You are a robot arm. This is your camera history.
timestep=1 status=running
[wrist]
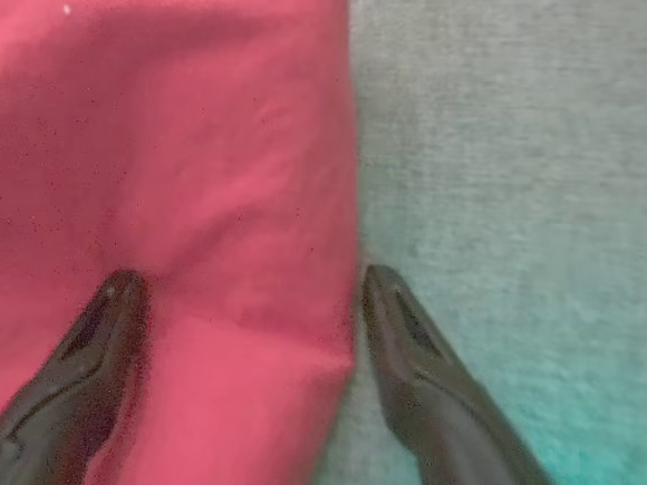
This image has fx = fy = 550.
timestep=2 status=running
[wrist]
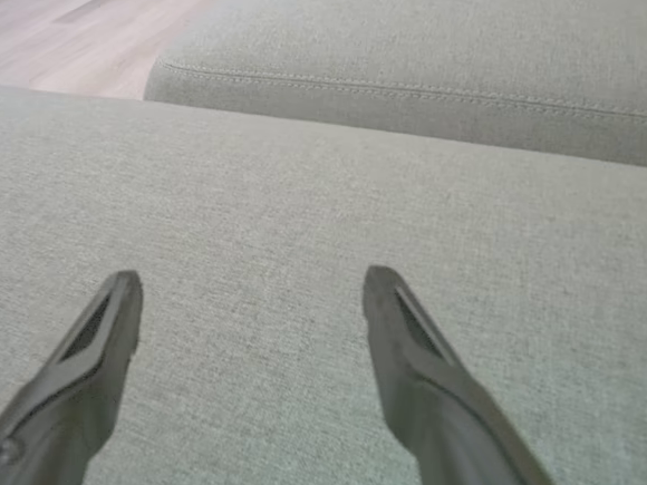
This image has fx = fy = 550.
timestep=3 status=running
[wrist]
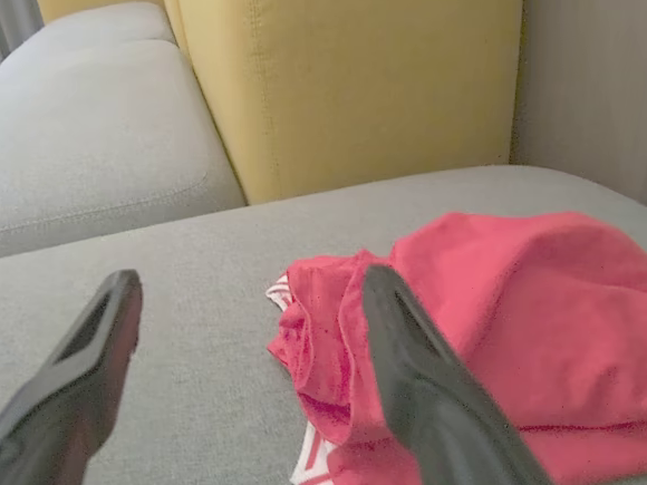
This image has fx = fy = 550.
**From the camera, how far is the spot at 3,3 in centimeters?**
Around 318 centimetres.

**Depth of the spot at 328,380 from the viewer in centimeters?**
Roughly 25 centimetres from the viewpoint.

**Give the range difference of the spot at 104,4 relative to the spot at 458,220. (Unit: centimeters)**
Estimated 223 centimetres.

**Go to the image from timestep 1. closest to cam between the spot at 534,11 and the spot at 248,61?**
The spot at 248,61.

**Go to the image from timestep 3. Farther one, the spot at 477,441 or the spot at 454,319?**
The spot at 454,319 is the more distant one.

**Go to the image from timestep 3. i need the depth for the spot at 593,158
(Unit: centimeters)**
I'd estimate 60 centimetres.

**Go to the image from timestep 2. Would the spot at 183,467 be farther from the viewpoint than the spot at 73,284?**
No.

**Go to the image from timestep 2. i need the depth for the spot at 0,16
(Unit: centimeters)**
About 177 centimetres from the camera.

